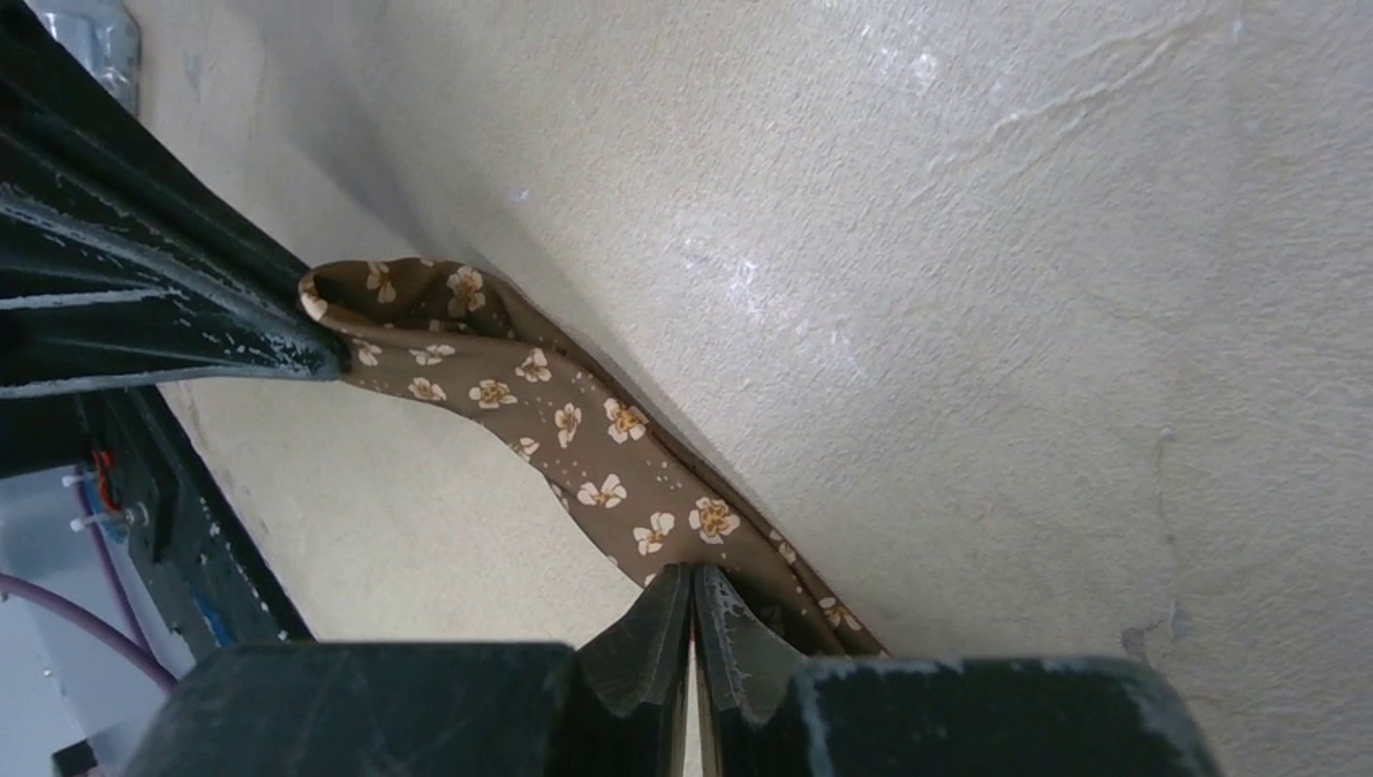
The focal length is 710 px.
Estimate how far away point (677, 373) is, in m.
0.151
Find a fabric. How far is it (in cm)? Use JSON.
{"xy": [460, 348], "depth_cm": 15.5}
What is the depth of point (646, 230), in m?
0.148
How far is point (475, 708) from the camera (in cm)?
3.2
